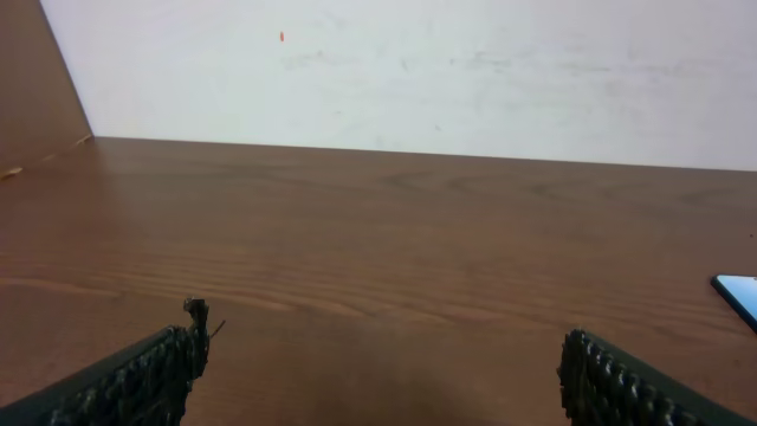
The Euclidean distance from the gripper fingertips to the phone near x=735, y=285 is 0.415 metres.
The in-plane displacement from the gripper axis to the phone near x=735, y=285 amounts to 0.325 metres to the right and 0.142 metres down.
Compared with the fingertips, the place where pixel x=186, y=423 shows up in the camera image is lower.
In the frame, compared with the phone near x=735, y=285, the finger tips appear lower.
